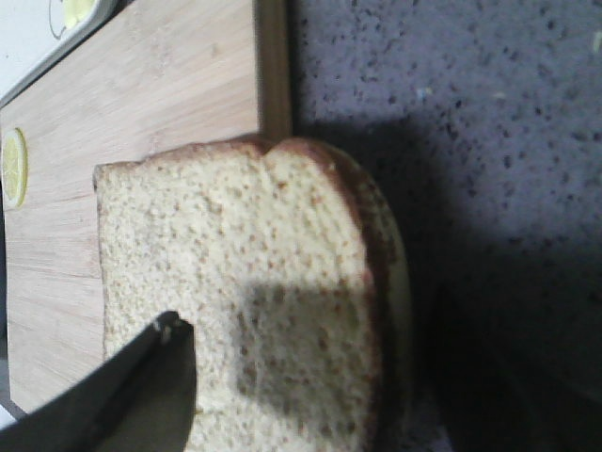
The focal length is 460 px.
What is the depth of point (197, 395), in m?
0.108
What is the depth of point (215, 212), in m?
0.145
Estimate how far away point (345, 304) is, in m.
0.111
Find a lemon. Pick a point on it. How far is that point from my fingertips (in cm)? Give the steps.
Where the fingertips would meet: pixel (310, 342), depth ~ 11.7 cm
Lemon: pixel (13, 146), depth ~ 34.5 cm
Ahead = object depth - fingertip depth = 34.5 - 11.7 = 22.8 cm
Right of the fingertips ~ -21.3 cm
Down from the fingertips ~ -8.3 cm
Straight-line distance = sqrt(ahead**2 + right**2 + down**2) = sqrt(22.8**2 + (-21.3)**2 + (-8.3)**2) = 32.3 cm
